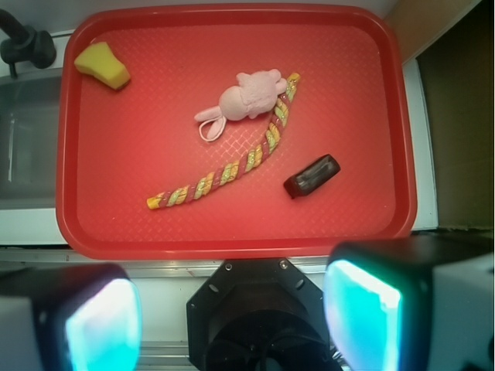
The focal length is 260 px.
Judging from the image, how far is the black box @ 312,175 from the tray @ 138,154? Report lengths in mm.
196

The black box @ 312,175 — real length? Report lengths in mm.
61

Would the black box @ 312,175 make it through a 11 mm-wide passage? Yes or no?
no

